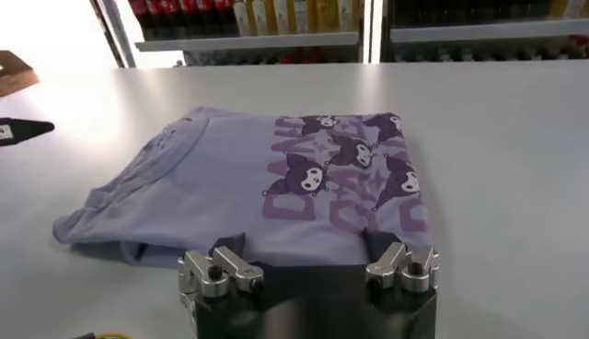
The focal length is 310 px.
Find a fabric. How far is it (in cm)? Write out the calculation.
Location: (293, 181)
Edge pixels: (103, 187), (418, 187)
Size in the image = 418 - 103 = 315 px
Physical size ≈ 27.9 cm
Distance = focal length * physical size / size in the image = 310 * 27.9 / 315 = 27.5 cm
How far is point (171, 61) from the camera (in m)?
1.585
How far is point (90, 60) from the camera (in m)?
2.153
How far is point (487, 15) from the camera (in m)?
0.882
